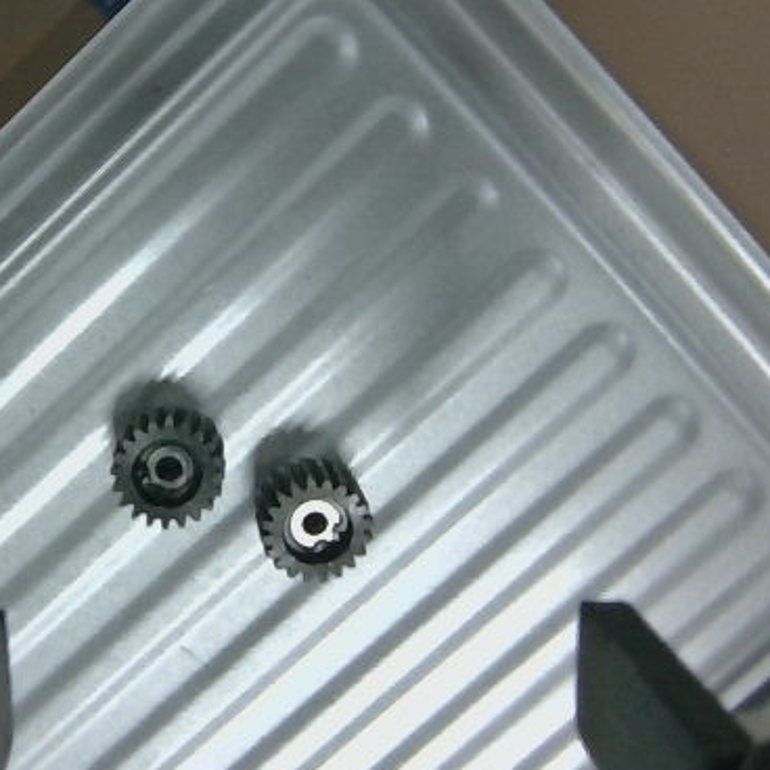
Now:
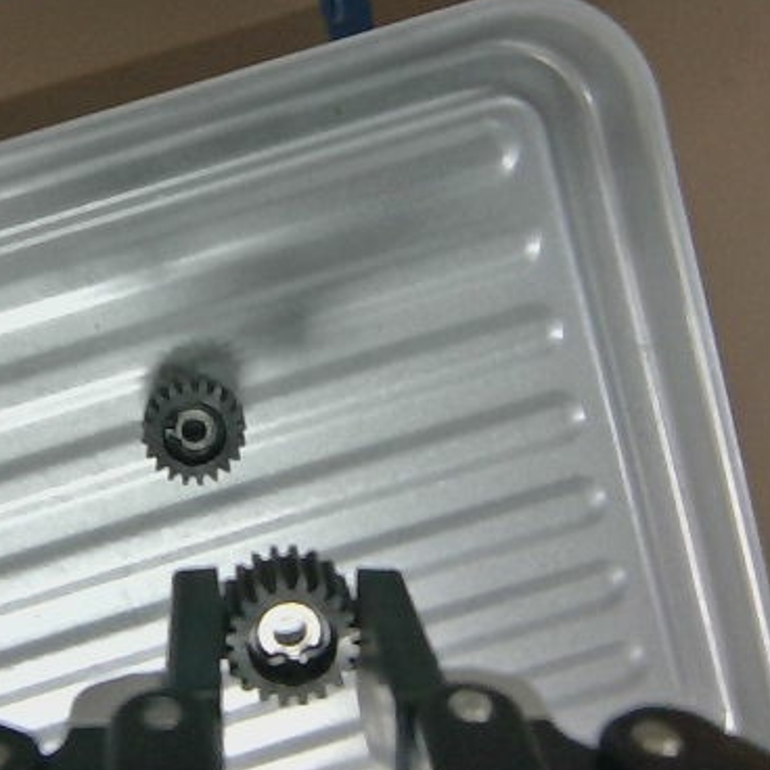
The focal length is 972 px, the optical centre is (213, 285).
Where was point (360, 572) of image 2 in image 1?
moved
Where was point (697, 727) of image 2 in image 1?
on the gripper
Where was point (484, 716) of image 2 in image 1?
on the gripper
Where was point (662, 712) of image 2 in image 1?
on the gripper
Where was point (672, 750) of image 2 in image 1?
on the gripper
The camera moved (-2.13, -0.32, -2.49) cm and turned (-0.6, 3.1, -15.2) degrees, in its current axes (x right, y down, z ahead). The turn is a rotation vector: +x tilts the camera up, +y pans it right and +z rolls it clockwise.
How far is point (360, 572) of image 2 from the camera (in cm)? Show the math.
In image 1: it moved, so can't triangulate
Depth by eye ≈ 15.7 cm
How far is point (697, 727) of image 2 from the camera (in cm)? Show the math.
In image 1: it moves with the camera, so can't triangulate
Depth by eye ≈ 10.6 cm
